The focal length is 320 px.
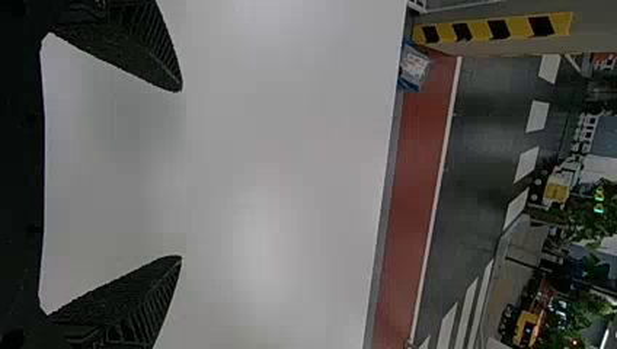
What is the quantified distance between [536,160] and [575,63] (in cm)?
342.9

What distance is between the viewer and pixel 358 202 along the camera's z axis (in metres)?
0.453

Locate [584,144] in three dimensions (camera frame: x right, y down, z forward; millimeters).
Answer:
(8956, -928, 10133)

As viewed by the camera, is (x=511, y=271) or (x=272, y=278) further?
(x=511, y=271)

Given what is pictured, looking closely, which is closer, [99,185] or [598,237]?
[99,185]

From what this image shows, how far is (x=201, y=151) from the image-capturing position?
264 millimetres

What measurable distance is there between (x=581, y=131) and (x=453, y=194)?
10.512 m

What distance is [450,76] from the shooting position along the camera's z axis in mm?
2638

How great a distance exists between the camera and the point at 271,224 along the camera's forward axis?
340 mm

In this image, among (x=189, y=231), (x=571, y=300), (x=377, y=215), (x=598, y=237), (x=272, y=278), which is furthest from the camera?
(x=571, y=300)

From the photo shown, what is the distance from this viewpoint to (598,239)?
22.843 feet

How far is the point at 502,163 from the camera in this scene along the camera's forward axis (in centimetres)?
473.5

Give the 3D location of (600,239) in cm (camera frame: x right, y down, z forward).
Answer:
(650.3, 147.5, 696.2)

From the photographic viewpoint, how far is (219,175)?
28.1cm

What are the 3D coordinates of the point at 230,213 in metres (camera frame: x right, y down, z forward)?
(-0.074, 0.038, 0.299)

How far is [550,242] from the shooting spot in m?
8.187

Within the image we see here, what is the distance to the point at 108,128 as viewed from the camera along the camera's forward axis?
211 mm

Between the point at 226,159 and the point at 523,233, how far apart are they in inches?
337.18

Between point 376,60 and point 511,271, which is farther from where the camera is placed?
point 511,271

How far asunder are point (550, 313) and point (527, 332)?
140.1cm

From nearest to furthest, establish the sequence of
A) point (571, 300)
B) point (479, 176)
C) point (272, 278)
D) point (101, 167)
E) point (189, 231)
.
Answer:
point (101, 167), point (189, 231), point (272, 278), point (479, 176), point (571, 300)

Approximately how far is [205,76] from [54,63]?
0.096 meters

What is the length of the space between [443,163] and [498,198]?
2803 millimetres
